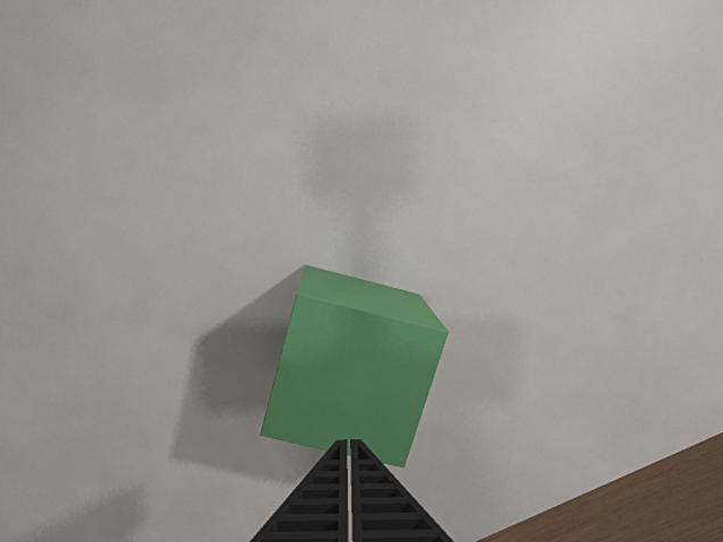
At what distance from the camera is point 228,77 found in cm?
21.8

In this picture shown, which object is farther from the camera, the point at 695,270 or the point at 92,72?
the point at 695,270

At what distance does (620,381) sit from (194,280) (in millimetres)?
240

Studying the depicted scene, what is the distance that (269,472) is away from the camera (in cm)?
26.0

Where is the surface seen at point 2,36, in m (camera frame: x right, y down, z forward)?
(-0.166, -0.108, 0.208)

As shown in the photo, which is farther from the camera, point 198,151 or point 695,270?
point 695,270

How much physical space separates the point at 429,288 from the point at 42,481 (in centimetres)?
24.0

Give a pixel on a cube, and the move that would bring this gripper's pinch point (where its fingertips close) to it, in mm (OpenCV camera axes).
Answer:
(354,366), offset (1, -18, 49)

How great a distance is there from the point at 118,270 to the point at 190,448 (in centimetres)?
10.6

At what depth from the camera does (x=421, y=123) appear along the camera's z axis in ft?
0.75

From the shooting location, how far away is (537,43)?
0.23m

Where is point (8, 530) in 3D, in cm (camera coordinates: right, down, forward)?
(-20.1, 14.8, 25.6)

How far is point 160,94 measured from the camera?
0.713ft

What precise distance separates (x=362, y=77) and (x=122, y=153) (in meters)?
0.12

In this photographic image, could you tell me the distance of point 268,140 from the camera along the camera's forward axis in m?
0.23

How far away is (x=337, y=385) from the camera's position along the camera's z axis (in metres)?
0.19

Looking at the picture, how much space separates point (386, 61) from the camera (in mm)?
222
